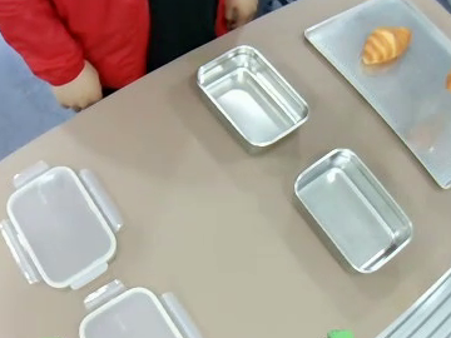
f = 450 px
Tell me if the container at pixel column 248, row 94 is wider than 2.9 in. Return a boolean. True
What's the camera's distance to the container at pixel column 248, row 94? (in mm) Around 788 mm
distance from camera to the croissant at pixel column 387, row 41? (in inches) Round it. Around 31 in
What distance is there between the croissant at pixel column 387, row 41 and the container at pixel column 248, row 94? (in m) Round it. Around 0.30 m
